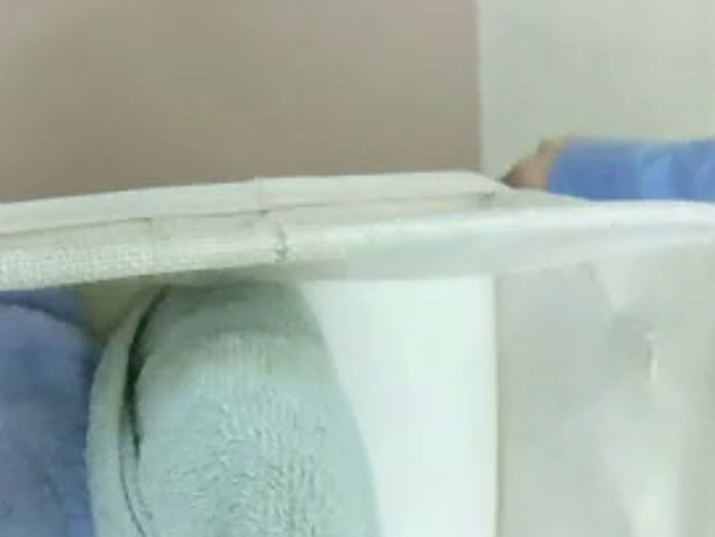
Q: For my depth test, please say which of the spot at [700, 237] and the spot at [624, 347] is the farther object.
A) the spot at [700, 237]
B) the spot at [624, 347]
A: B
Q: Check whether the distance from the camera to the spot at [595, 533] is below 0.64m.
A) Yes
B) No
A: A
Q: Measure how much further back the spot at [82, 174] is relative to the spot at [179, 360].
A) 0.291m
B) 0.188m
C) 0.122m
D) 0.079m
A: C
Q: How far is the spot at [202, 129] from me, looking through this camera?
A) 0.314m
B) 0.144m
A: A
